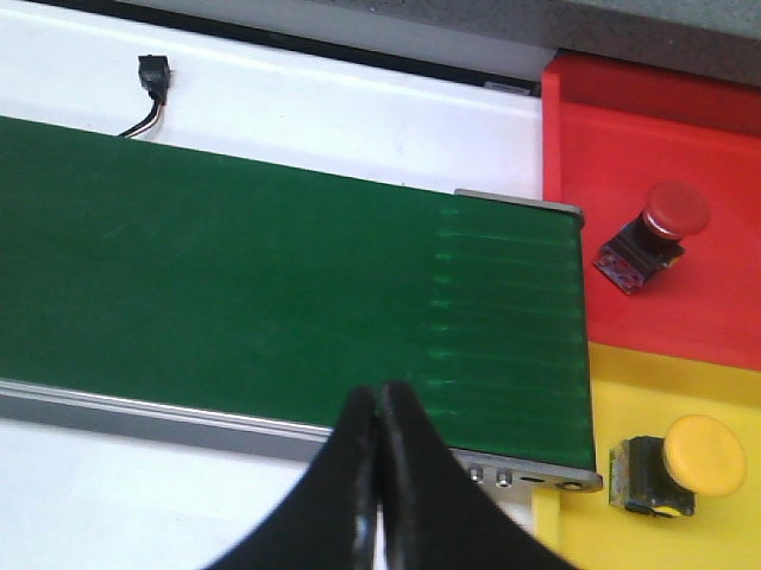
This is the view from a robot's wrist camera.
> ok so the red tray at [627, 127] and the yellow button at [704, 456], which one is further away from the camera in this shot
The red tray.
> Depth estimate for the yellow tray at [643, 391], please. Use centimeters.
36.7 cm.
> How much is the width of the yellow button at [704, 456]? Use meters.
0.037 m.
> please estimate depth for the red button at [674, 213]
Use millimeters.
347 mm.
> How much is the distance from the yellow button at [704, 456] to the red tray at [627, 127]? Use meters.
0.300 m.
